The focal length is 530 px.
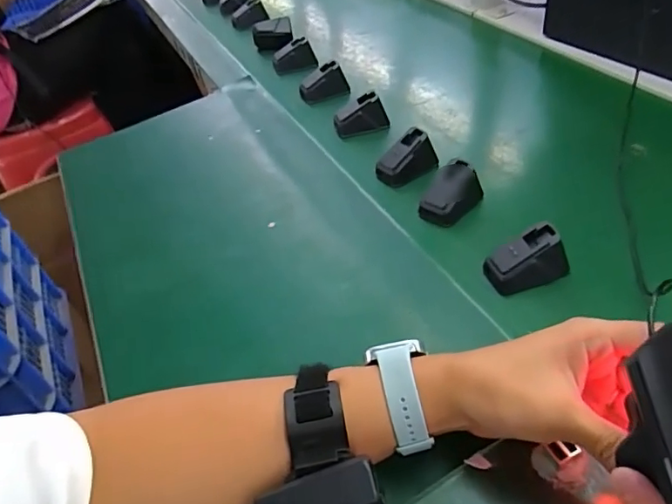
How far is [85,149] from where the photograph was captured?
2.498ft

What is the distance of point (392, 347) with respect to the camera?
1.134 ft

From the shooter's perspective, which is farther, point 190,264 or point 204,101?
point 204,101

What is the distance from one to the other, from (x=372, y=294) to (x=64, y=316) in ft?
2.423

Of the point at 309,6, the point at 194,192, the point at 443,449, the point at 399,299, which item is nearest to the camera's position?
the point at 443,449

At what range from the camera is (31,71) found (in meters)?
1.442

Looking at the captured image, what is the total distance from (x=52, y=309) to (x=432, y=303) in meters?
0.749

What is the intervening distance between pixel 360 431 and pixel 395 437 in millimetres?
23

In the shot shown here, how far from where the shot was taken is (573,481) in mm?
316

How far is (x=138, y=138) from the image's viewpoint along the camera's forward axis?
758 millimetres

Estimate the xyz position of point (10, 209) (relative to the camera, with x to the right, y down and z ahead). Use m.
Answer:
(-0.593, -0.077, 1.020)

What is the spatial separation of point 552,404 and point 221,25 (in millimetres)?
1018

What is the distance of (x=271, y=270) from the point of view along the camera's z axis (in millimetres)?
512

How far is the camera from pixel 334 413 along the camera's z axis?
1.055 ft

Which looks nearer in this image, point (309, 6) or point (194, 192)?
point (194, 192)

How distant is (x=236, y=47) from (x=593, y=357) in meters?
0.923

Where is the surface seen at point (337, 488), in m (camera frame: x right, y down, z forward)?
(0.001, 0.131, 0.294)

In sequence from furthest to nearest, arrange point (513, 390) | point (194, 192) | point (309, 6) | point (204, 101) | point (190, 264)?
point (309, 6)
point (204, 101)
point (194, 192)
point (190, 264)
point (513, 390)

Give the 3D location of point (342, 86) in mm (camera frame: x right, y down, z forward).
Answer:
(10, -237, 765)

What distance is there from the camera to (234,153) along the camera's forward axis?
695 mm

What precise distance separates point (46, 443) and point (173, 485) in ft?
0.237

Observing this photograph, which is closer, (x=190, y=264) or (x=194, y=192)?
(x=190, y=264)

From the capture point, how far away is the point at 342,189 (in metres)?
0.595
